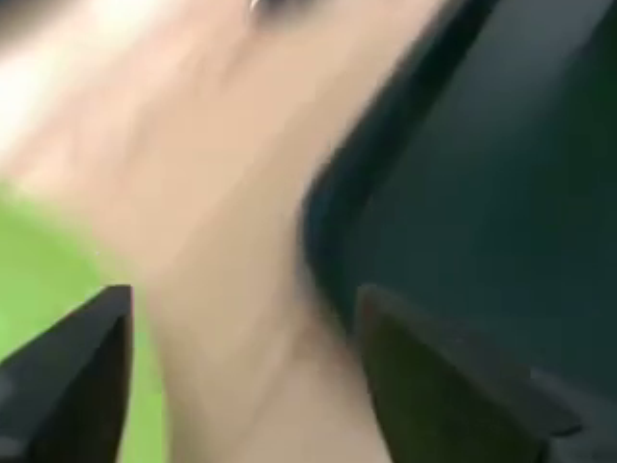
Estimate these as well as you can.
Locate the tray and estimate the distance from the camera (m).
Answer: <539, 241>, 0.279 m
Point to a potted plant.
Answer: Not in view
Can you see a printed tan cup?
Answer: No
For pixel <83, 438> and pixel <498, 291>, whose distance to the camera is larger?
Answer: pixel <498, 291>
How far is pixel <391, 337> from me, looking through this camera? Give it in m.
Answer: 0.095
